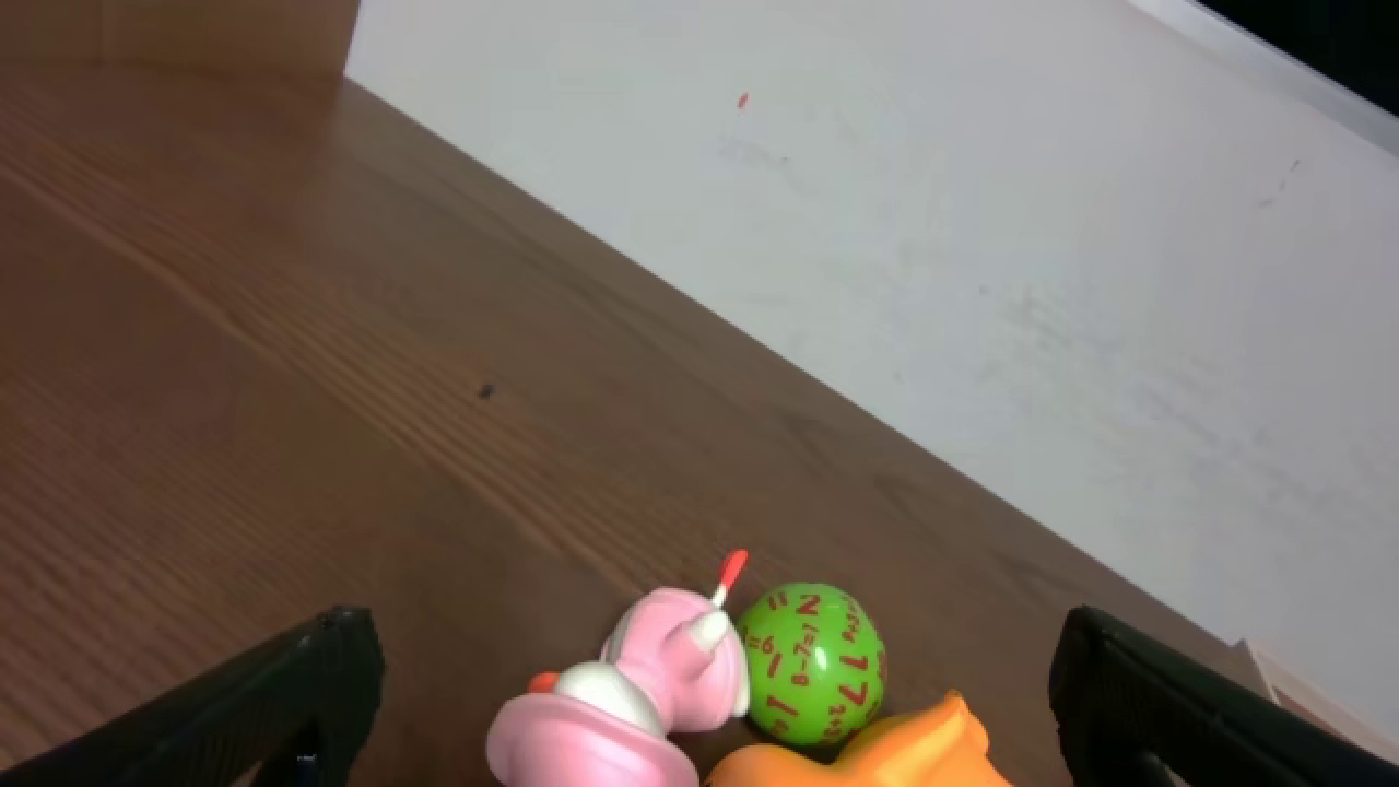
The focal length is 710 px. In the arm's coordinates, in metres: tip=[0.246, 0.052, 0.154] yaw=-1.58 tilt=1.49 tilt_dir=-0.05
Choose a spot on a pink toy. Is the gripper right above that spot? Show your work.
Pink toy: at (624, 705)
Where the gripper would land: below the picture
Gap right in the picture ≈ 0.035 m
Gap up in the picture ≈ 0.077 m
Picture right, in the arm's axes = (cos(yaw), sin(yaw)) = (cos(-1.58), sin(-1.58)) = (-0.009, -1.000)
Picture up, in the arm's axes = (-sin(yaw), cos(yaw)) = (1.000, -0.009)
Move = gap right * picture right + gap up * picture up = 0.035 * (-0.009, -1.000) + 0.077 * (1.000, -0.009) = (0.077, -0.036) m
New position = tip + move = (0.246, 0.052) + (0.077, -0.036) = (0.323, 0.016) m
Length of the move = sqrt(0.077^2 + (-0.036)^2) = 0.085 m
Lined up (within 0.02 m)? 0.085 >= 0.02, so no
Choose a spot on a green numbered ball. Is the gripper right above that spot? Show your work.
Green numbered ball: at (814, 661)
Where the gripper would land: below the picture
Gap right in the picture ≈ 0.109 m
Gap up in the picture ≈ 0.117 m
Picture right, in the arm's axes = (cos(yaw), sin(yaw)) = (cos(-1.58), sin(-1.58)) = (-0.009, -1.000)
Picture up, in the arm's axes = (-sin(yaw), cos(yaw)) = (1.000, -0.009)
Move = gap right * picture right + gap up * picture up = 0.109 * (-0.009, -1.000) + 0.117 * (1.000, -0.009) = (0.116, -0.110) m
New position = tip + move = (0.246, 0.052) + (0.116, -0.110) = (0.362, -0.058) m
Length of the move = sqrt(0.116^2 + (-0.110)^2) = 0.160 m
Lined up (within 0.02 m)? 0.160 >= 0.02, so no
